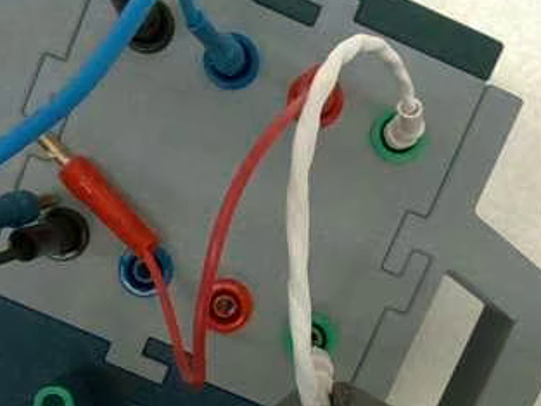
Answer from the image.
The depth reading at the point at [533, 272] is 18.7 centimetres.
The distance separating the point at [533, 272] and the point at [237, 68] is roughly 9.1 centimetres.
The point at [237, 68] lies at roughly 18.3 centimetres from the camera.
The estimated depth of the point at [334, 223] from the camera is 18.9 centimetres.
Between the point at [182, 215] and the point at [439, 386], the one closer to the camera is the point at [182, 215].
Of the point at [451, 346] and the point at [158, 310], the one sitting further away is the point at [451, 346].
